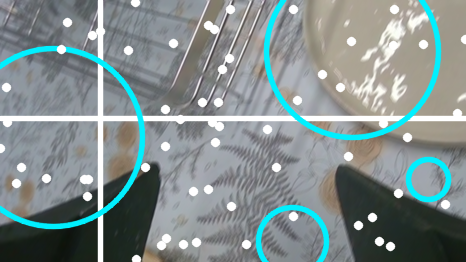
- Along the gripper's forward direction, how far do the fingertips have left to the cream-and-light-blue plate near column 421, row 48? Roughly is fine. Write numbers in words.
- Twelve centimetres
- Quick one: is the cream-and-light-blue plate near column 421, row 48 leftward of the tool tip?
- No
